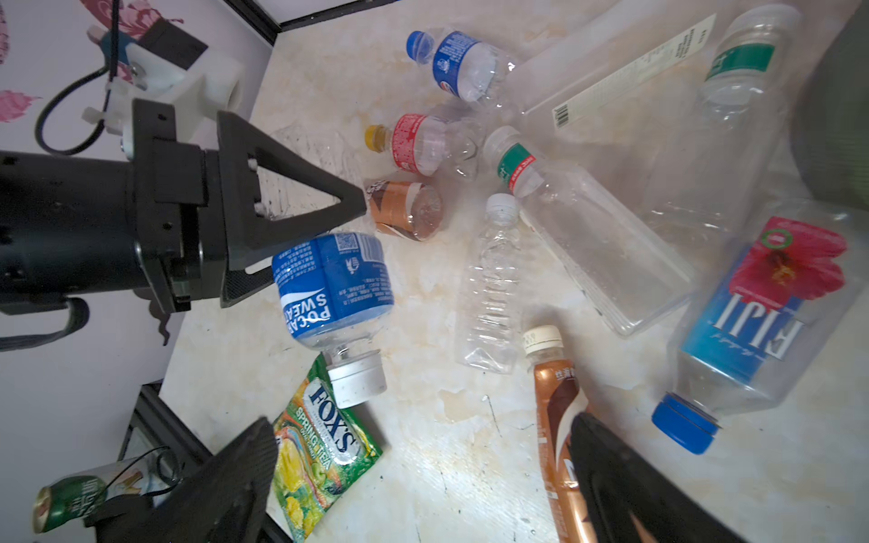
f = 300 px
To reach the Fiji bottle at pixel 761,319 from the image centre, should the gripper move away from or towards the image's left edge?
Away from

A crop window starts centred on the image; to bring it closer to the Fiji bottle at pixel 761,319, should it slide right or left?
Right

